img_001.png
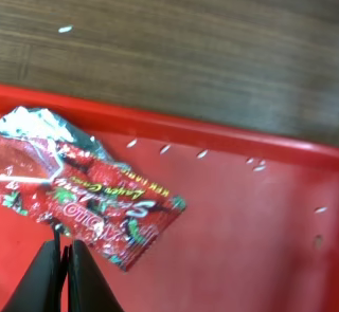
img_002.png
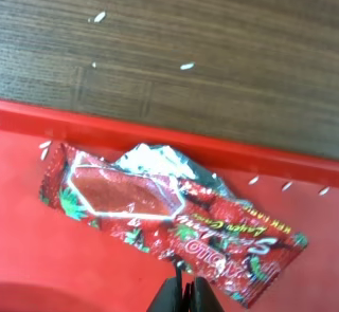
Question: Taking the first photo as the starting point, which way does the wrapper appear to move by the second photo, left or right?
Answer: Right

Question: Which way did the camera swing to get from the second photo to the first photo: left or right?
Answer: Right

